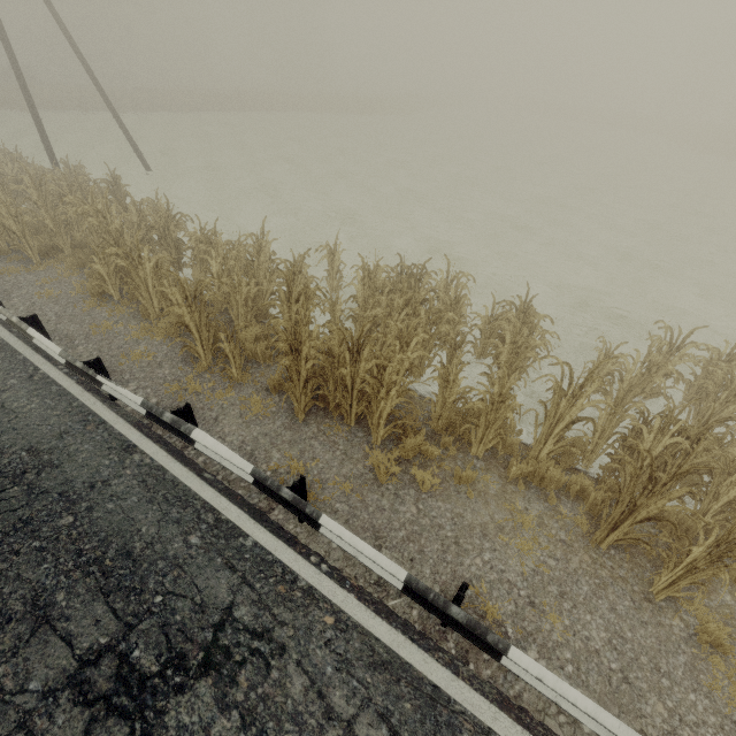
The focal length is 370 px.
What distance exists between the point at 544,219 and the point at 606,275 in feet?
21.2

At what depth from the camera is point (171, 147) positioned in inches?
1013

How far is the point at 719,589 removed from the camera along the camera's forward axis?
4.47 meters

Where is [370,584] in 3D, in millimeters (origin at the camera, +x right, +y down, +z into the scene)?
(33, 2490, 4227)

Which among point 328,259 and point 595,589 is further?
point 328,259

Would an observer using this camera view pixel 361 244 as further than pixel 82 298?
Yes

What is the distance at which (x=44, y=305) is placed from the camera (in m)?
8.34

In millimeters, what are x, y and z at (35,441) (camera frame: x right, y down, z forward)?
(-4760, 1044, 5262)

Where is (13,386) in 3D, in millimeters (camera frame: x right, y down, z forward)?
(-5856, 313, 6074)

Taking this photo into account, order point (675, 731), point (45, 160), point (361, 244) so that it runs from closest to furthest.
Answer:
point (675, 731) < point (361, 244) < point (45, 160)

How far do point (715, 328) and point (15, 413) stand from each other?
16.3 meters

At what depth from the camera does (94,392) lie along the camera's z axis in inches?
244

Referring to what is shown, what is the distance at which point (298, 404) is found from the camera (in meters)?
5.80

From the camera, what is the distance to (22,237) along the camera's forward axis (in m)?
9.45

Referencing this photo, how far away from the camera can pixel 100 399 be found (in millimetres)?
6059

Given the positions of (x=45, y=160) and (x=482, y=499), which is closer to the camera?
(x=482, y=499)

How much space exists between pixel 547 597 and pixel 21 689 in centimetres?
523

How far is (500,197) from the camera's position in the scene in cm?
2089

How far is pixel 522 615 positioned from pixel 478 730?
1.22 metres

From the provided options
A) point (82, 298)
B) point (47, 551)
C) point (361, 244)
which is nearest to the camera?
point (47, 551)
